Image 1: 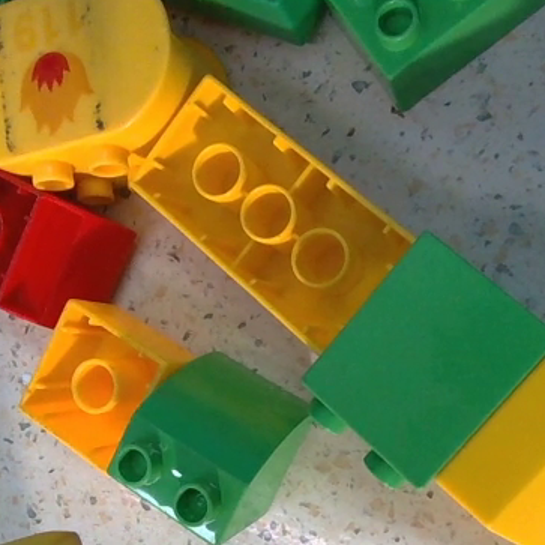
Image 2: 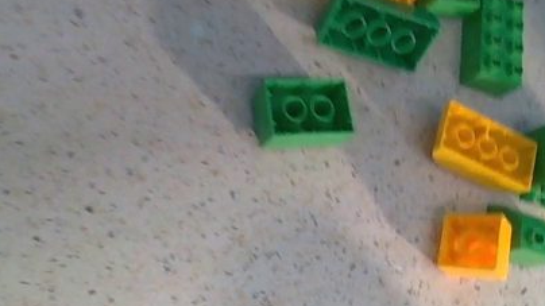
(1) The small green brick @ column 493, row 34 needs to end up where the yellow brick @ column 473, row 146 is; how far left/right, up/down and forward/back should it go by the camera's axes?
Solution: Left by 20mm, down by 71mm, back by 17mm.
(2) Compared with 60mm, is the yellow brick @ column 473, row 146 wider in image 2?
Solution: Nope.
